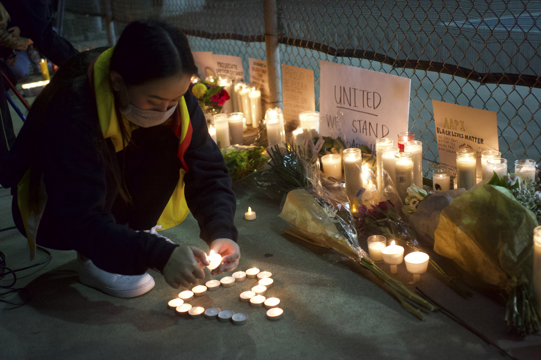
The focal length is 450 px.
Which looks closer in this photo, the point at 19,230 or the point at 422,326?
the point at 422,326

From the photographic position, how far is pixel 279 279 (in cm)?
208

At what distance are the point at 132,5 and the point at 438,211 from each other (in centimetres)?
517

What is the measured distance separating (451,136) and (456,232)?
76 centimetres

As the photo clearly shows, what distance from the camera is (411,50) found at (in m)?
2.55

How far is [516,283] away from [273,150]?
1668mm

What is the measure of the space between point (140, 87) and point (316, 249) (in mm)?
1216

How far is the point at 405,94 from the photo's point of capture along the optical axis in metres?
2.59

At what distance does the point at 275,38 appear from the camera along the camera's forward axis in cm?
356

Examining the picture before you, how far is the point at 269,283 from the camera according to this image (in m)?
2.01

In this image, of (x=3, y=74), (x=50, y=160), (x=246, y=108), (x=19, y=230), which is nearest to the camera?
(x=50, y=160)

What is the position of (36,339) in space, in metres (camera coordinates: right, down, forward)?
(-0.93, 0.64, 1.81)

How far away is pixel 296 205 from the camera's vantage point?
2.39 meters

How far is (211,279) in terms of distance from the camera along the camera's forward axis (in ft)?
6.97

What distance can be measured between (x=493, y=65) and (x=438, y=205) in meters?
0.74

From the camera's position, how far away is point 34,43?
3.47 m

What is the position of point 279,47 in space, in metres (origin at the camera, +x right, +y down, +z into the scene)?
(0.07, -1.07, 3.66)

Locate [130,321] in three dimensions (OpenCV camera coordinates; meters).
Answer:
(-0.58, 0.58, 1.87)

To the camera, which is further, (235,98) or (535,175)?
(235,98)

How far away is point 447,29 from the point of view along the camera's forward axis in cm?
232

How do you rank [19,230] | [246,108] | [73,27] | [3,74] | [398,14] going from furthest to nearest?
1. [73,27]
2. [246,108]
3. [3,74]
4. [398,14]
5. [19,230]

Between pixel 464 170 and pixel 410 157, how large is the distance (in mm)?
268

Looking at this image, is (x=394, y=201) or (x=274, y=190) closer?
(x=394, y=201)
